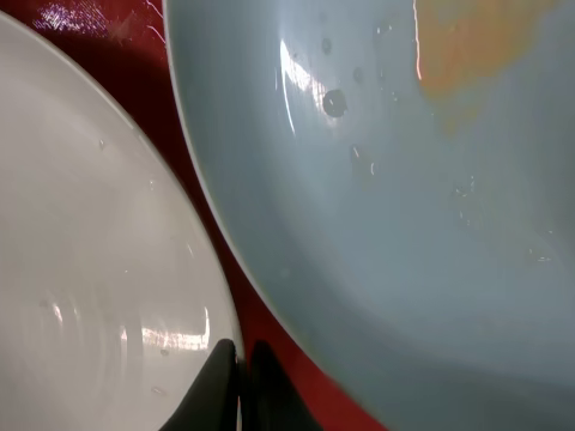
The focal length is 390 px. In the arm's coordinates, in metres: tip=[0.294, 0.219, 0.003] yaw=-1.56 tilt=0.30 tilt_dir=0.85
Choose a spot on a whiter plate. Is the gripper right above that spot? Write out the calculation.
Whiter plate: at (8, 241)
Going straight down, the gripper lands at: (249, 338)
Gap right in the picture ≈ -0.074 m
Gap up in the picture ≈ 0.022 m
Picture right, in the arm's axes = (cos(yaw), sin(yaw)) = (cos(-1.56), sin(-1.56)) = (0.011, -1.000)
Picture up, in the arm's axes = (-sin(yaw), cos(yaw)) = (1.000, 0.011)
Move = gap right * picture right + gap up * picture up = -0.074 * (0.011, -1.000) + 0.022 * (1.000, 0.011) = (0.021, 0.074) m
New position = tip + move = (0.294, 0.219) + (0.021, 0.074) = (0.315, 0.293) m
Length of the move = sqrt(0.021^2 + 0.074^2) = 0.077 m
Lined up (within 0.02 m)? 0.077 >= 0.02, so no
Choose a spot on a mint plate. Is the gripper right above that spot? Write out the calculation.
Mint plate: at (439, 216)
Going straight down, the gripper lands at: (249, 338)
Gap right in the picture ≈ 0.041 m
Gap up in the picture ≈ 0.037 m
Picture right, in the arm's axes = (cos(yaw), sin(yaw)) = (cos(-1.56), sin(-1.56)) = (0.011, -1.000)
Picture up, in the arm's axes = (-sin(yaw), cos(yaw)) = (1.000, 0.011)
Move = gap right * picture right + gap up * picture up = 0.041 * (0.011, -1.000) + 0.037 * (1.000, 0.011) = (0.037, -0.041) m
New position = tip + move = (0.294, 0.219) + (0.037, -0.041) = (0.331, 0.178) m
Length of the move = sqrt(0.037^2 + (-0.041)^2) = 0.055 m
Lined up (within 0.02 m)? 0.055 >= 0.02, so no
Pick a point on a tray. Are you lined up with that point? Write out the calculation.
Tray: at (137, 60)
Going straight down, the gripper lands at: (249, 338)
Gap right in the picture ≈ -0.029 m
Gap up in the picture ≈ 0.071 m
Picture right, in the arm's axes = (cos(yaw), sin(yaw)) = (cos(-1.56), sin(-1.56)) = (0.011, -1.000)
Picture up, in the arm's axes = (-sin(yaw), cos(yaw)) = (1.000, 0.011)
Move = gap right * picture right + gap up * picture up = -0.029 * (0.011, -1.000) + 0.071 * (1.000, 0.011) = (0.071, 0.030) m
New position = tip + move = (0.294, 0.219) + (0.071, 0.030) = (0.365, 0.249) m
Length of the move = sqrt(0.071^2 + 0.030^2) = 0.077 m
Lined up (within 0.02 m)? 0.077 >= 0.02, so no
